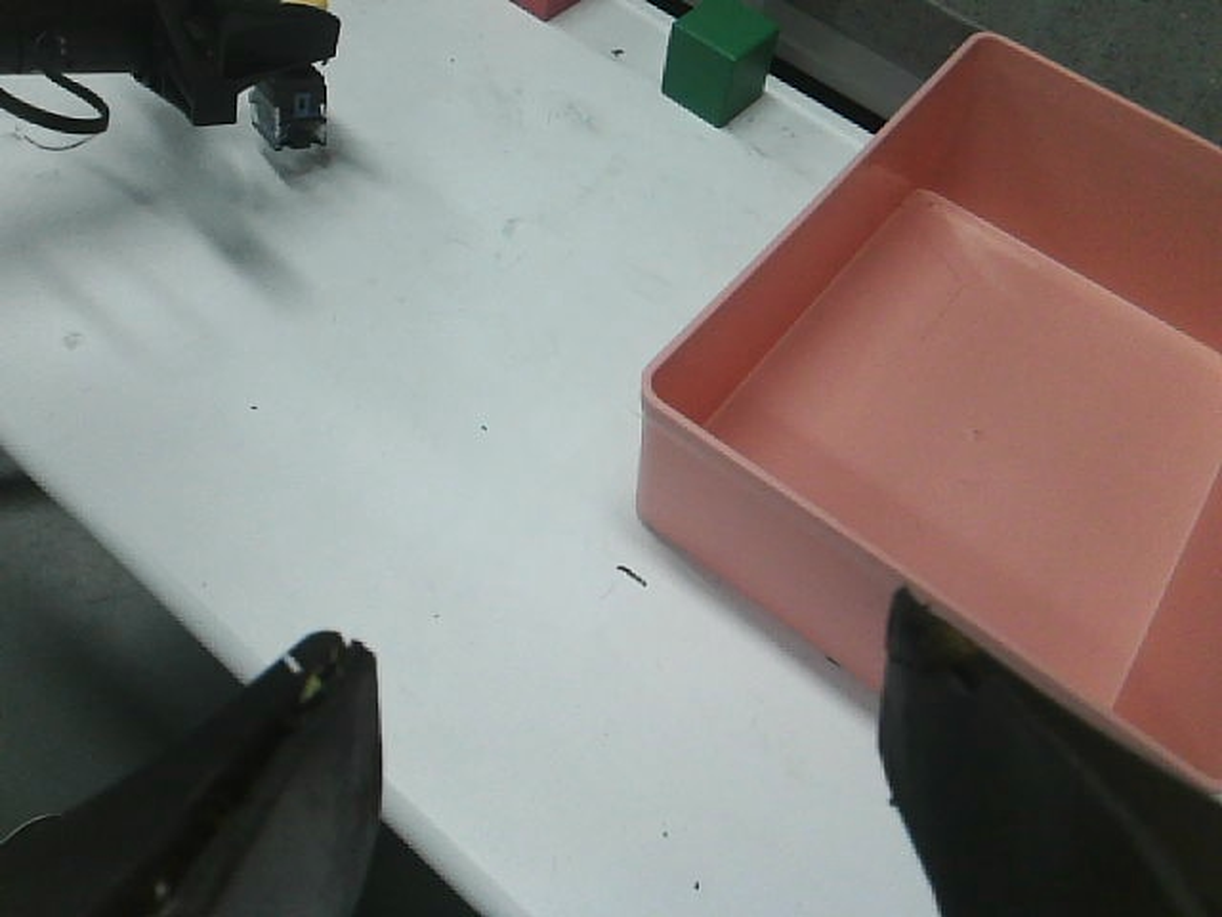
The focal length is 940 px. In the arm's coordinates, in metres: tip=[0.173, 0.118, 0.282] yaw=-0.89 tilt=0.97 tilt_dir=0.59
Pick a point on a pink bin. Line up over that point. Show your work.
Pink bin: at (951, 392)
Going straight down, the gripper lands: below the image
Gap right in the image: about 0.208 m
Gap up in the image: about 0.261 m
Image right, in the arm's axes = (cos(yaw), sin(yaw)) = (cos(-0.89), sin(-0.89)) = (0.629, -0.777)
Image up, in the arm's axes = (-sin(yaw), cos(yaw)) = (0.777, 0.629)
Move = gap right * image right + gap up * image up = 0.208 * (0.629, -0.777) + 0.261 * (0.777, 0.629) = (0.334, 0.003) m
Target = tip + move = (0.173, 0.118) + (0.334, 0.003) = (0.507, 0.121) m
Distance to move = sqrt(0.334^2 + 0.003^2) = 0.334 m
Lined up to begin with (within 0.02 m)? 0.334 >= 0.02, so no
